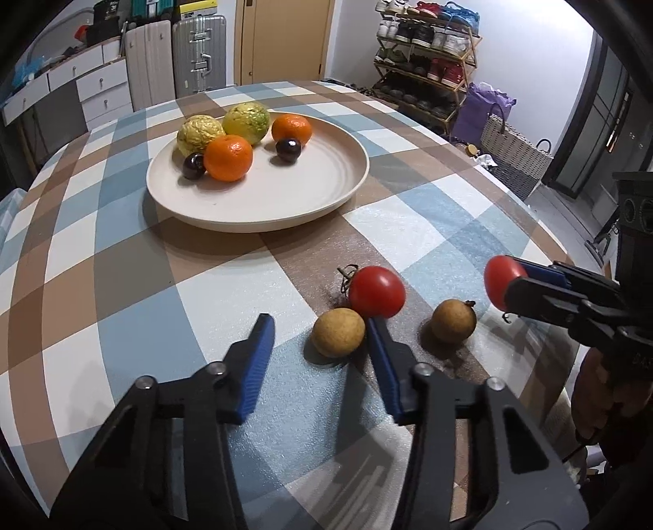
With the gripper opened to 1.1 cm, will the small brown fruit at [338, 332] fit between the fingers? Nope.
Guess how far the small brown fruit at [338, 332] is from the lens. Report lengths in centimetres. Round it. Use a full sentence. The camera depth at the small brown fruit at [338, 332] is 11 cm.
Which of the two, the shoe rack or the plate, is further from the camera? Use a full sentence. Between the plate and the shoe rack, the one that lies farther from the camera is the shoe rack.
